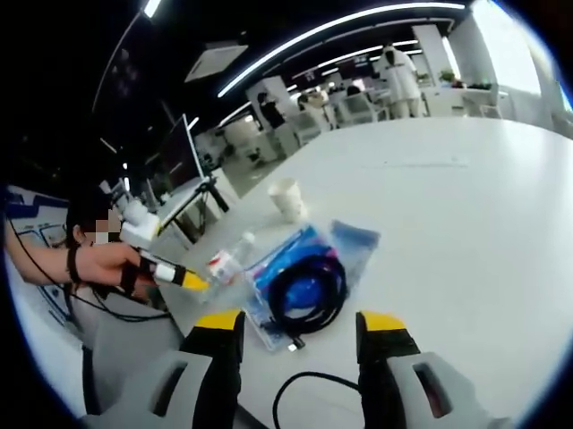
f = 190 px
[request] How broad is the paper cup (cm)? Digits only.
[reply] 5.3
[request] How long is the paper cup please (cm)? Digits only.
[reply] 9.9
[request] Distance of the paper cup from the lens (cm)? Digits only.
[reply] 39.0
